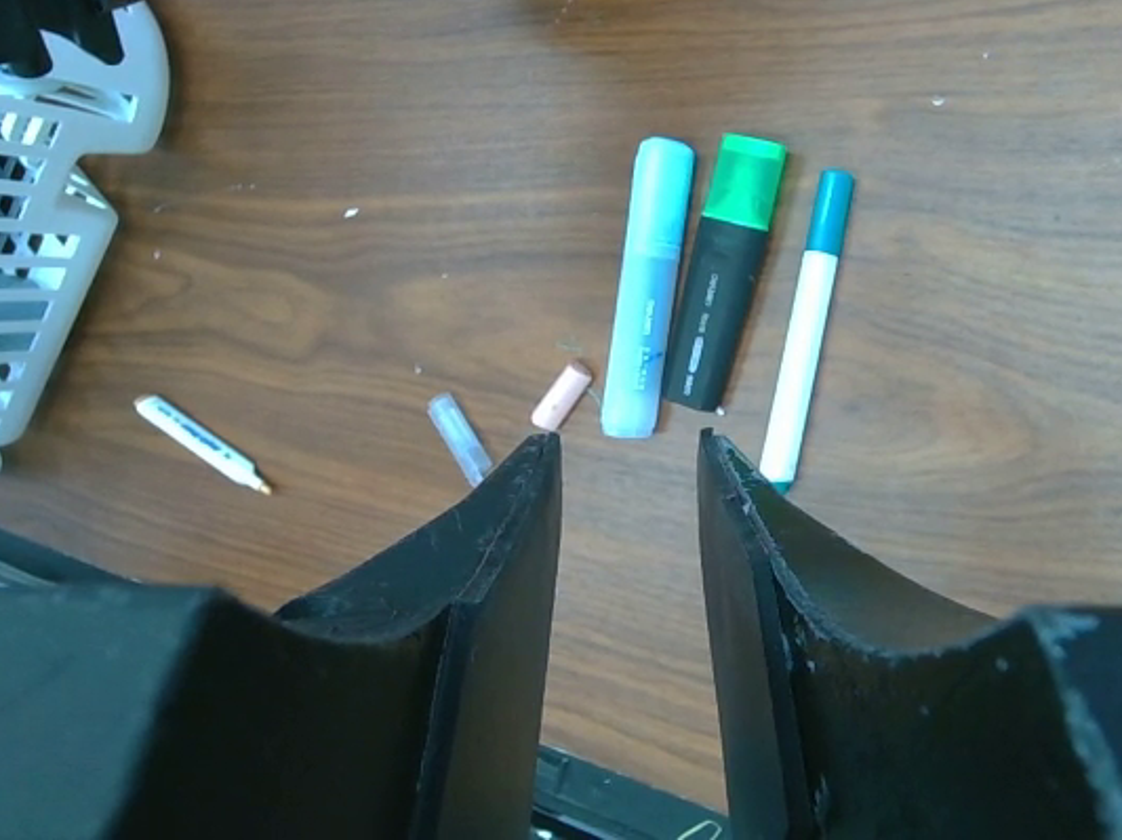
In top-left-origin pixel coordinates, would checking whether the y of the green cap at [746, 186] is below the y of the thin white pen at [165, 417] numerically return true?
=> yes
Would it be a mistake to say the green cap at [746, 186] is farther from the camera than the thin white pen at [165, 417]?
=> yes
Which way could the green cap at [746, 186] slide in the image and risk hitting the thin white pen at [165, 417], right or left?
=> left
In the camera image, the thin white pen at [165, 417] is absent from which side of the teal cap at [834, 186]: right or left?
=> right
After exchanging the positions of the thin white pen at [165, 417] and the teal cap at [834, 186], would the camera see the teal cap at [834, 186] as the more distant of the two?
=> yes
